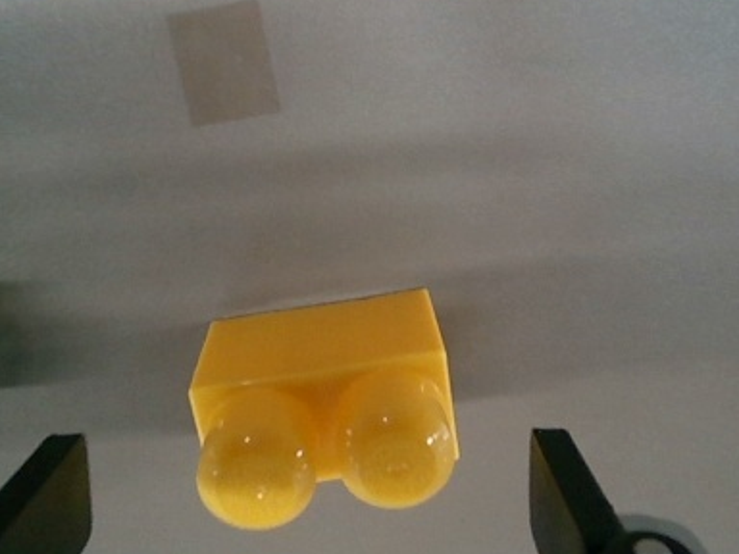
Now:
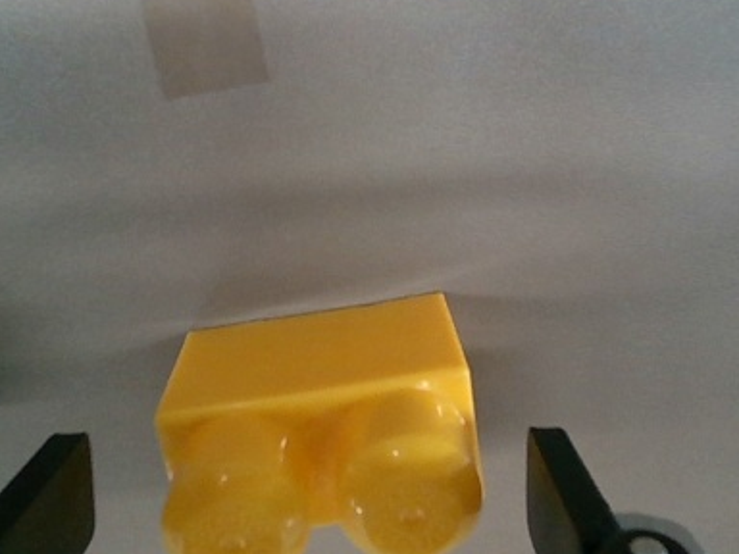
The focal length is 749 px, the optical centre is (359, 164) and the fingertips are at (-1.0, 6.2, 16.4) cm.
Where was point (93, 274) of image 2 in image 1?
[132, 271]
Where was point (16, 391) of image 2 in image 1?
[67, 370]
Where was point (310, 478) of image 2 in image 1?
[316, 439]
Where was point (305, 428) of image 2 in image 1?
[311, 399]
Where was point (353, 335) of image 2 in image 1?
[349, 324]
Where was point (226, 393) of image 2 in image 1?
[245, 371]
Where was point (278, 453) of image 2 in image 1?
[289, 419]
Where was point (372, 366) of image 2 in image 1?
[366, 350]
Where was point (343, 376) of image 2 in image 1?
[342, 357]
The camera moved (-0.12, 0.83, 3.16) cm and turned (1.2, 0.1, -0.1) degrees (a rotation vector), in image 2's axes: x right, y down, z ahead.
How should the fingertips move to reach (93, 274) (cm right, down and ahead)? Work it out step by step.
Match in image 1: (132, 271)
Lens distortion: small
With the camera's turn undone = (132, 271) rotated by (-1.2, -0.1, 0.1) degrees = (130, 287)
Disparity in x = 130 - 93 = 37 px
Pixels from centre = 130 - 359 = -229 px
Depth = (focal length · move right - pixels from centre · move ahead) / disparity = (749 · (-0.12) - (-229) · 3.16) / 37 = (-89.88 - (-723.64)) / 37 = 633.76 / 37 = 17.1 cm
Right of the camera = (x - centre x) · depth / focal length = (93 - 359) · 17.1 / 749 = -6.1 cm
Down from the camera = (y - centre y) · depth / focal length = (274 - 164) · 17.1 / 749 = 2.5 cm
From the fingertips = (right, down, depth) - fingertips = (-6.1, 2.5, 17.1) - (-1.0, 6.2, 16.4) = (-5.1, -3.7, 0.7) cm
If I closed now, would that point be between the fingertips? no
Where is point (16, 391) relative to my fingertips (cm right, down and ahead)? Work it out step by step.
Match in image 1: (67, 370)
Lens distortion: small
With the camera's turn undone = (67, 370) rotated by (-1.2, -0.1, 0.1) degrees = (63, 387)
Disparity in x = 63 - 16 = 47 px
Pixels from centre = 63 - 359 = -296 px
Depth = (focal length · move right - pixels from centre · move ahead) / disparity = (749 · (-0.12) - (-296) · 3.16) / 47 = (-89.88 - (-935.36)) / 47 = 845.48 / 47 = 18.0 cm
Right of the camera = (x - centre x) · depth / focal length = (16 - 359) · 18.0 / 749 = -8.2 cm
Down from the camera = (y - centre y) · depth / focal length = (391 - 164) · 18.0 / 749 = 5.5 cm
From the fingertips = (right, down, depth) - fingertips = (-8.2, 5.5, 18.0) - (-1.0, 6.2, 16.4) = (-7.2, -0.7, 1.6) cm
If I closed now, would that point be between the fingertips? no
